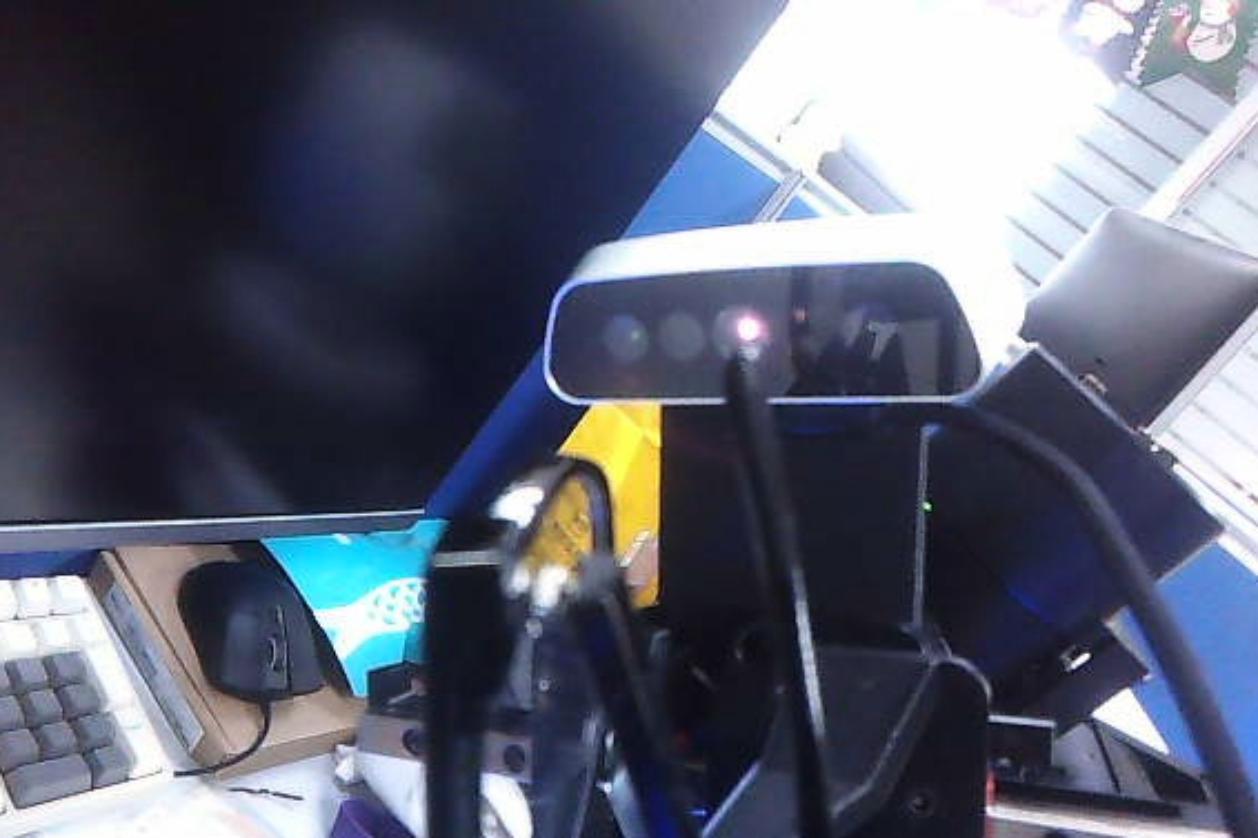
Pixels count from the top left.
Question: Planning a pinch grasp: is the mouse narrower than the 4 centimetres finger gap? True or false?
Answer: False

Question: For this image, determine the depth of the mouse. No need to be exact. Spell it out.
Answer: Sixty-three centimetres

